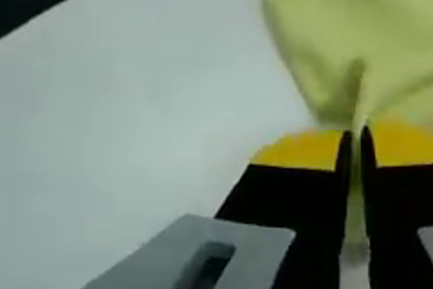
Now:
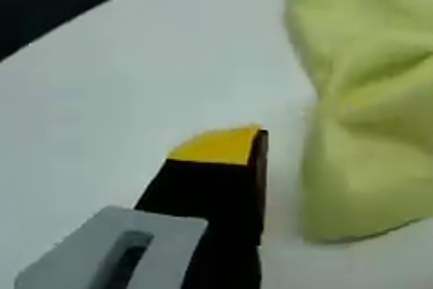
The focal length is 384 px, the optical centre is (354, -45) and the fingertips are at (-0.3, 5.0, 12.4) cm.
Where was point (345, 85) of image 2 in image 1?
[325, 80]
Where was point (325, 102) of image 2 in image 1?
[306, 97]
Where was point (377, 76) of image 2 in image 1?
[353, 72]
